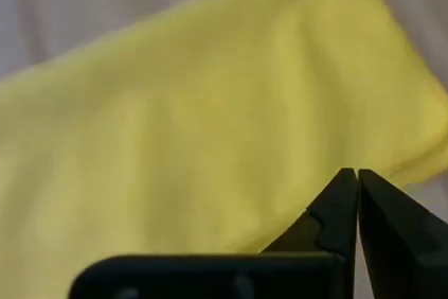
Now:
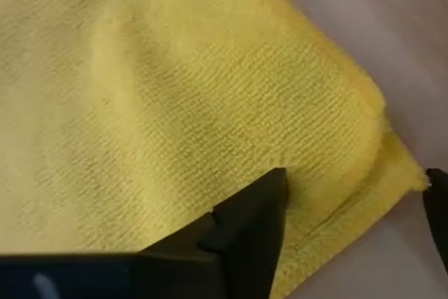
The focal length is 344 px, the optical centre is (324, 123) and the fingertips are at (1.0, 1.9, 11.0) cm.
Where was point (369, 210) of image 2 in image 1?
[433, 166]
